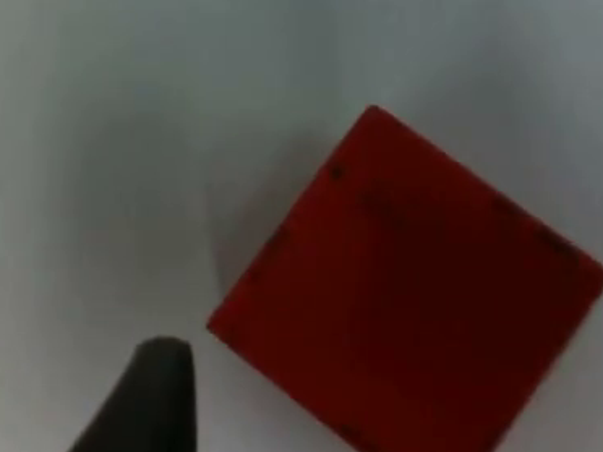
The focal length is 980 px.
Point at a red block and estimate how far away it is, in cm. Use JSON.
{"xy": [409, 303], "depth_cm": 16.2}
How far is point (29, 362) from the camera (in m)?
0.213
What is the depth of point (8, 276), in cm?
21.7
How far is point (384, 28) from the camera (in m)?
0.222
